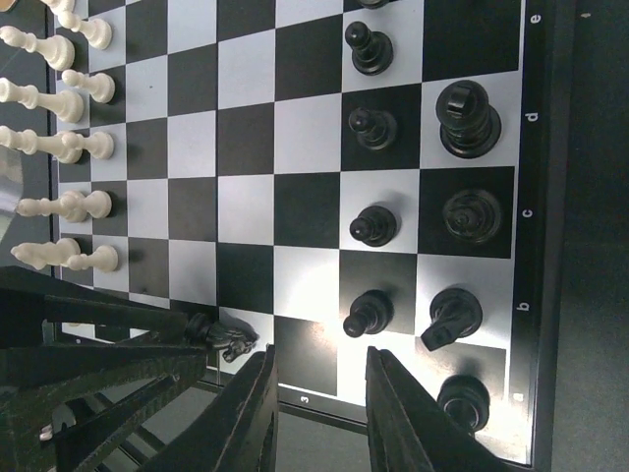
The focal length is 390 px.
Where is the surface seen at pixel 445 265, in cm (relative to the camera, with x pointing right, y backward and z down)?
(4.9, -14.0, 1.0)

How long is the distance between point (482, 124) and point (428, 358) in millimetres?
86

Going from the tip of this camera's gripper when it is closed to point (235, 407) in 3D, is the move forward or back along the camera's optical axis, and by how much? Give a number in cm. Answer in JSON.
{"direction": "back", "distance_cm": 2.9}

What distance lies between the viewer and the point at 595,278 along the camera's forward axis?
0.133 meters

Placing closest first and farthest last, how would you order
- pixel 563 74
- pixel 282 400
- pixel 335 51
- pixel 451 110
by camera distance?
pixel 451 110 → pixel 563 74 → pixel 335 51 → pixel 282 400

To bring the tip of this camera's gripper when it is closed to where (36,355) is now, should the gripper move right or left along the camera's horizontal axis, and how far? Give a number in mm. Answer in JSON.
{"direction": "left", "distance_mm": 87}

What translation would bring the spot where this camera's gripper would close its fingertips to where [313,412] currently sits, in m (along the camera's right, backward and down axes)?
(-0.002, -0.073, 0.044)

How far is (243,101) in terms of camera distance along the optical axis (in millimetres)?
175

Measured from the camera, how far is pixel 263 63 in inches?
6.68

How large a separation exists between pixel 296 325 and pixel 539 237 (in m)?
0.100

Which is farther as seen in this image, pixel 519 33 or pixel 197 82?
pixel 197 82

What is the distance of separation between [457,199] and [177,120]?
141 millimetres

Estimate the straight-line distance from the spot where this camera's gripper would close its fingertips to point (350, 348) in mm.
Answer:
66

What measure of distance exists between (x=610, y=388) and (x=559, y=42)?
11.8 cm

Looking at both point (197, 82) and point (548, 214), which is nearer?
point (548, 214)

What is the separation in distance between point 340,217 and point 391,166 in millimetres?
29

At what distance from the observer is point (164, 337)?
0.179 meters

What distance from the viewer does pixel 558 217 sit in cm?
12.6

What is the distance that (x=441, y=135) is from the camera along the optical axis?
0.135m

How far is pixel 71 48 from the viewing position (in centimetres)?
22.5

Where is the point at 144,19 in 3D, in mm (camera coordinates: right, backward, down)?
(-87, -201, -115)

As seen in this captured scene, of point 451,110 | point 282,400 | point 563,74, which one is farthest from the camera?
point 282,400

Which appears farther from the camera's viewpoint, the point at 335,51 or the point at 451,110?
the point at 335,51

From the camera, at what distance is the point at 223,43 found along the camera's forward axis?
17.9 cm

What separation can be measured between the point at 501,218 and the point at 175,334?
149 mm

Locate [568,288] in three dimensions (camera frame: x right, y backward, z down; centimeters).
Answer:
(9.3, -13.7, 1.8)

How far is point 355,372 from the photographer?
158 millimetres
